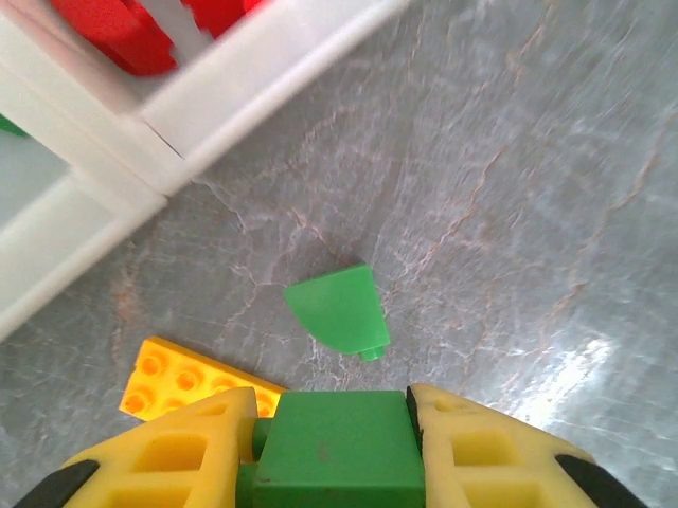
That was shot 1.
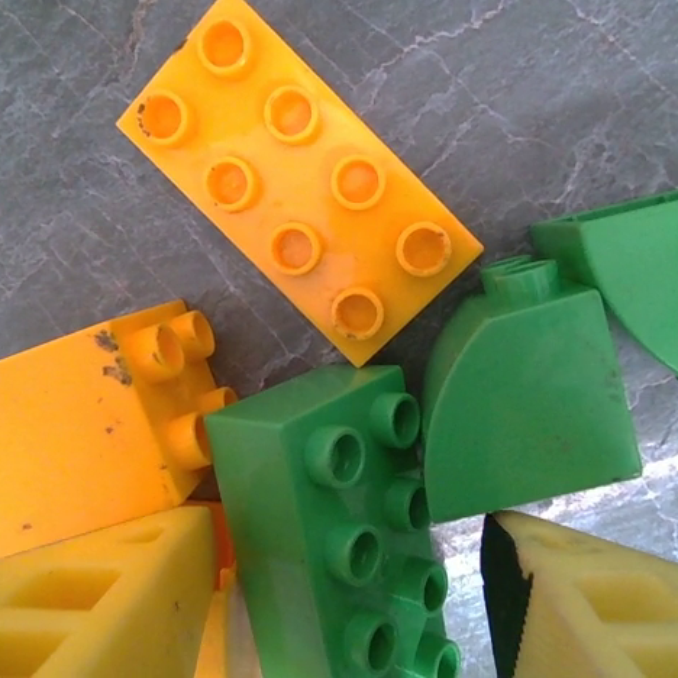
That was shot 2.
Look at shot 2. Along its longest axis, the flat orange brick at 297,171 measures 63 mm.
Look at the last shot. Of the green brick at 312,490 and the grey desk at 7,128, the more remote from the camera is the grey desk.
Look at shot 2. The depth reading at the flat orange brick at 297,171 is 100 mm.
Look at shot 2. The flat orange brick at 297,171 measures 32 mm across.
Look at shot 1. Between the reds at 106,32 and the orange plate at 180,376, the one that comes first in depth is the reds.
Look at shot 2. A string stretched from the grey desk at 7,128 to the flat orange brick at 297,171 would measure 63 mm.
